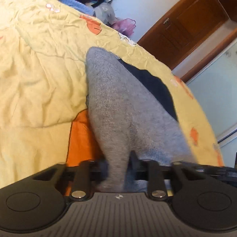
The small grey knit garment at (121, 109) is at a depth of 154 millimetres.
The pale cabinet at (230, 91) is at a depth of 871 millimetres.
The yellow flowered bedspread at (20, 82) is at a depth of 133 millimetres.
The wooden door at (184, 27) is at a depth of 1744 millimetres.
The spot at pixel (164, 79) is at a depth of 516 millimetres.
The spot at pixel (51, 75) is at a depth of 174 millimetres.
